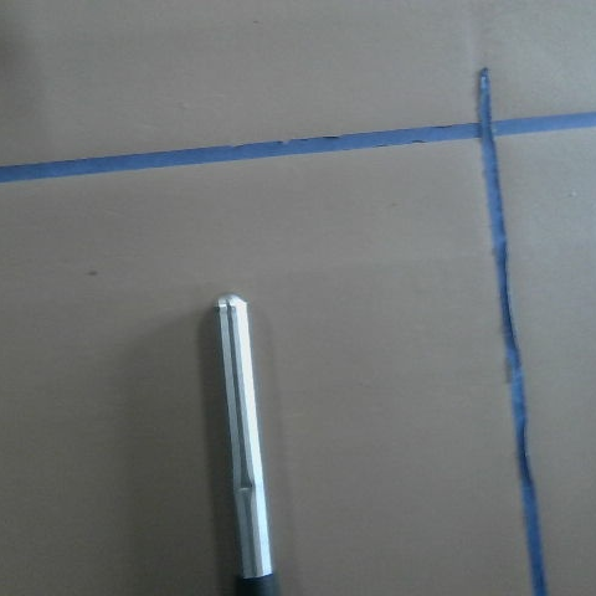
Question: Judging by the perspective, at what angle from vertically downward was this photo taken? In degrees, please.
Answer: 6 deg

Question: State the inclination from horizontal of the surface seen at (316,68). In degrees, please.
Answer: 0 deg

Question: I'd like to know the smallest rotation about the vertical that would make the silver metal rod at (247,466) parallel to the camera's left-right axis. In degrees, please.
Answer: 85 deg

